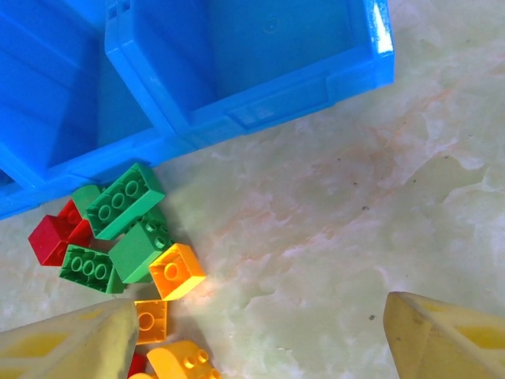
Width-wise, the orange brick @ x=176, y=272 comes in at 0.037 metres.
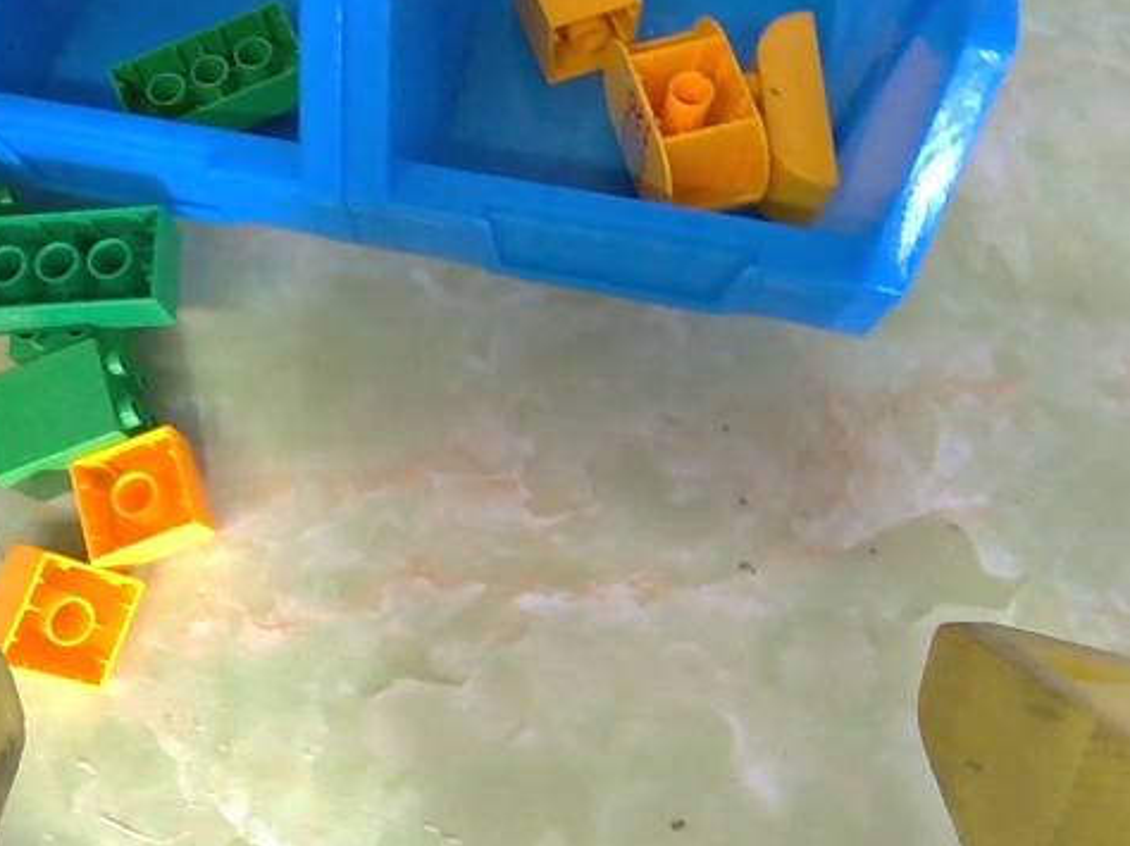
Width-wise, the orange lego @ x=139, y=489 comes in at 0.035 metres.
